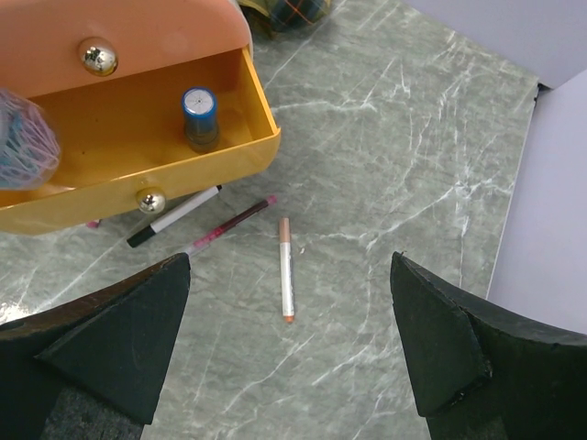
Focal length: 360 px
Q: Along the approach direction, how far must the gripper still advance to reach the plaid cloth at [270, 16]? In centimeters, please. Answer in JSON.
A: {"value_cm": 39.5}
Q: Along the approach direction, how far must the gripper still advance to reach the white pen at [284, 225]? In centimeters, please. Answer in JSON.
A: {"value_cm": 19.5}
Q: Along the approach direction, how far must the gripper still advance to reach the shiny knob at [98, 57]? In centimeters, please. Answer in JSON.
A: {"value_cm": 13.8}
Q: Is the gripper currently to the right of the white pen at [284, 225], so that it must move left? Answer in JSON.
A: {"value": true}
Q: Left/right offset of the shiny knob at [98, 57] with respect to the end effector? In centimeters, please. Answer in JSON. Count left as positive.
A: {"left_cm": 12.2}
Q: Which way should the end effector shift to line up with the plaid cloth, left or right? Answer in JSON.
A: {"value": "left"}
